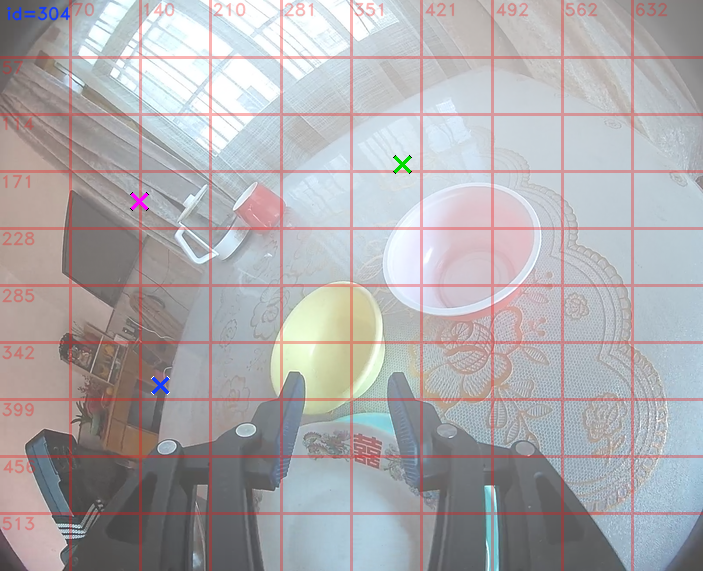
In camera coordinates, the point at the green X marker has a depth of 35.1 cm.
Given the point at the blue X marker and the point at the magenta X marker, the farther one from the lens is the point at the blue X marker.
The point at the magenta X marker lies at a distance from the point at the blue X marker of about 219.1 cm.
